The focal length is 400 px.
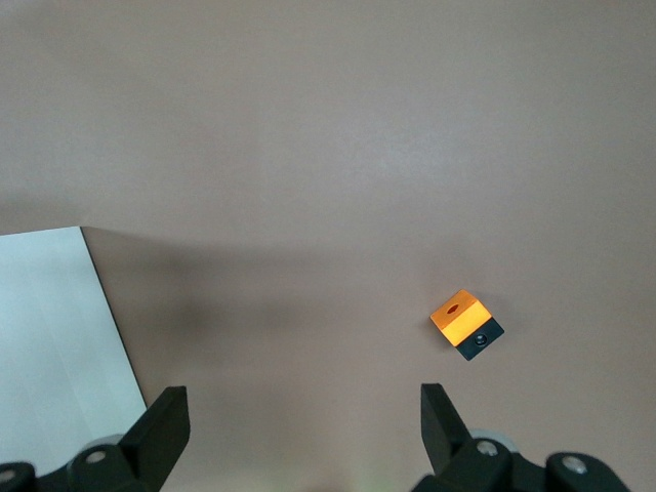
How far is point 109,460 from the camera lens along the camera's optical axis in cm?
10.3

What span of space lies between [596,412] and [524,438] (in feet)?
0.422

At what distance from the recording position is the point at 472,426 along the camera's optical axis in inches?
26.93

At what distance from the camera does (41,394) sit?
47.9cm

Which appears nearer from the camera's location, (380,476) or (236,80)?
(236,80)

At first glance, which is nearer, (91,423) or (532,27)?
(91,423)

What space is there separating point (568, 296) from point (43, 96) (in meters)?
0.900

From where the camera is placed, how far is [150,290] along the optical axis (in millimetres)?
658

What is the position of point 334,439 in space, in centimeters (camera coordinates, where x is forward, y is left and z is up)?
(69.2, -0.7, -33.6)

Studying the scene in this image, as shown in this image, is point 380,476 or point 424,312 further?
point 380,476

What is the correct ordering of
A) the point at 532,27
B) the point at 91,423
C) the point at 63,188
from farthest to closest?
the point at 63,188 → the point at 532,27 → the point at 91,423

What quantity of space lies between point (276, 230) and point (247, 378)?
0.262 meters

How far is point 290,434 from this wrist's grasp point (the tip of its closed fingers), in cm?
59.5

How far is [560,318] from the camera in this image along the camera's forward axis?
0.652 metres

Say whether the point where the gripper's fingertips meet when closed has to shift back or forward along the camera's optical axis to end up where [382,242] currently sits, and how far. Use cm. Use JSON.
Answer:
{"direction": "forward", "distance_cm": 47.7}

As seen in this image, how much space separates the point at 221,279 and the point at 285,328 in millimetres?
133

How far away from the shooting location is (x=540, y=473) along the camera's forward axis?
0.101 metres

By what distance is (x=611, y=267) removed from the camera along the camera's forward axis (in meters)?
0.637

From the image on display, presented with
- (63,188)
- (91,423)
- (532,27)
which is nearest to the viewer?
(91,423)

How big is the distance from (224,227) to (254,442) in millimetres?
382

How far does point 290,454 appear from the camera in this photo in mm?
697

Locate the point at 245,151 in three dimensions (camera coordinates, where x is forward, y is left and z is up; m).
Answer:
(0.624, 0.134, 0.152)

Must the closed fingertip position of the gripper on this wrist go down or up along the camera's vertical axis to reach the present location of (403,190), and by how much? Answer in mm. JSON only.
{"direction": "up", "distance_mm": 151}

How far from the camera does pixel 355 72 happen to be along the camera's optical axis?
23.80 inches

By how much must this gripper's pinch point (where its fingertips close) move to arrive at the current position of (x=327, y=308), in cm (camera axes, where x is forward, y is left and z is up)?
(49.4, -0.6, -4.0)

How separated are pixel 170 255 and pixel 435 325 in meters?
0.451

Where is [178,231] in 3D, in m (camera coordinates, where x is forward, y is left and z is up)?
(0.644, 0.247, 0.027)
